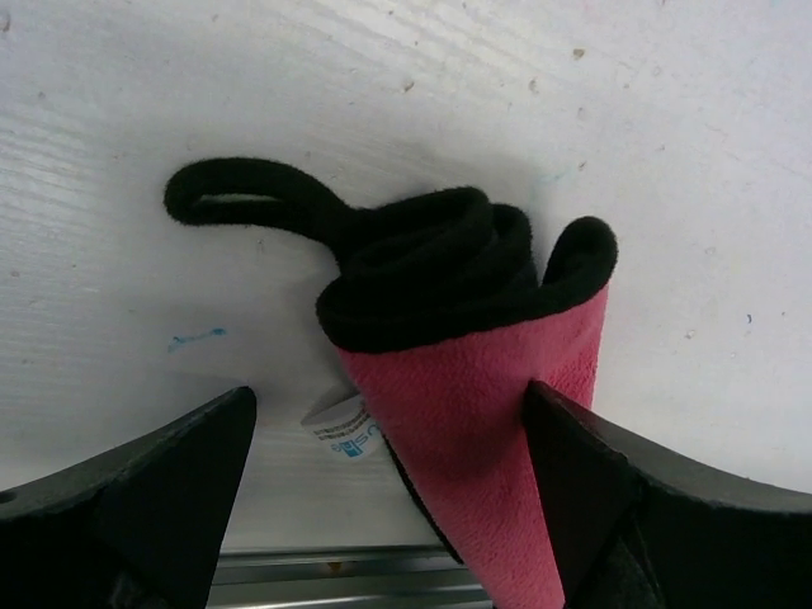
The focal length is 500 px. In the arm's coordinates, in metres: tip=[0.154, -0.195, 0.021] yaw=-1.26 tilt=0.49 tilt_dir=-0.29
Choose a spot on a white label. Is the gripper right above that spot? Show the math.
White label: at (343, 425)
Spot straight below the gripper: (386, 390)
Gap right in the picture ~ -0.011 m
Gap up in the picture ~ -0.019 m
Picture right, in the arm's axes = (cos(yaw), sin(yaw)) = (cos(-1.26), sin(-1.26)) = (0.306, -0.952)
Picture up, in the arm's axes = (-sin(yaw), cos(yaw)) = (0.952, 0.306)
Move = gap right * picture right + gap up * picture up = -0.011 * (0.306, -0.952) + (-0.019) * (0.952, 0.306) = (-0.021, 0.005) m
Goal = tip + move = (0.154, -0.195) + (-0.021, 0.005) = (0.133, -0.190) m
Length of the move = sqrt((-0.021)**2 + 0.005**2) = 0.022 m
Lined up (within 0.02 m)? 0.022 >= 0.02, so no
